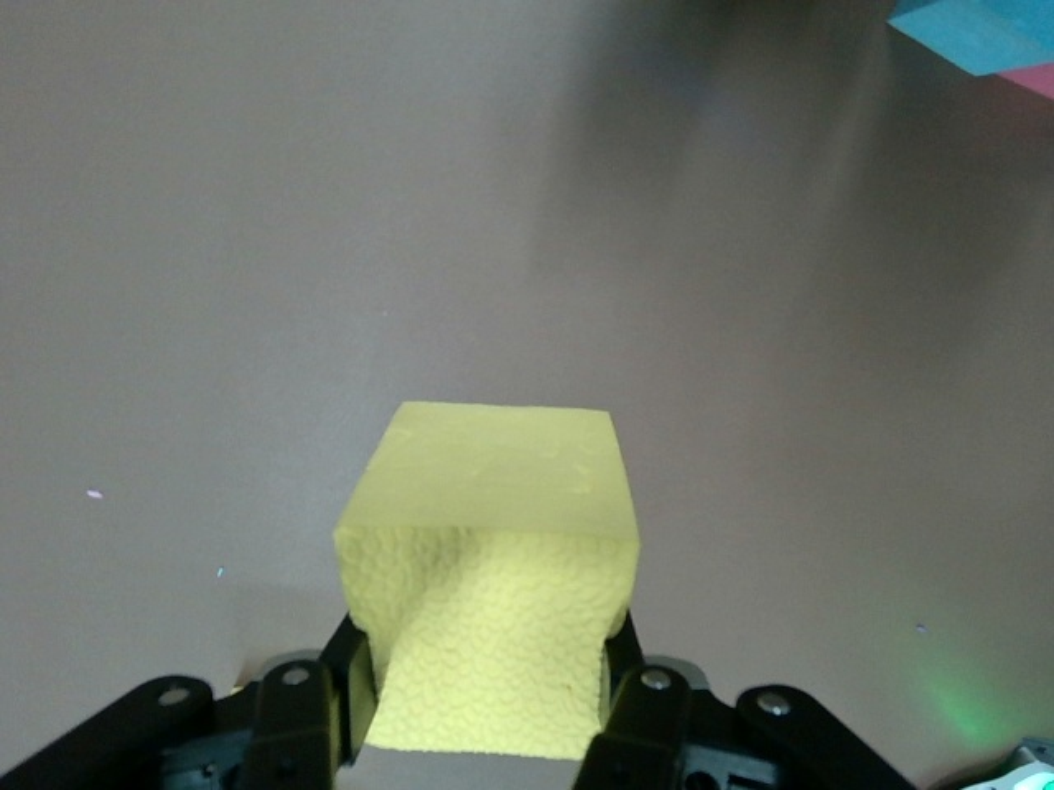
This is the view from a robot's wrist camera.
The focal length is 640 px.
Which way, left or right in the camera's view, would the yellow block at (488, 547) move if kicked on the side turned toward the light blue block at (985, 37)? Left
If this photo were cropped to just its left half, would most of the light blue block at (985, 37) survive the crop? No
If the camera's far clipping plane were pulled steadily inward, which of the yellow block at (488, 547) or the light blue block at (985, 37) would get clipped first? The light blue block
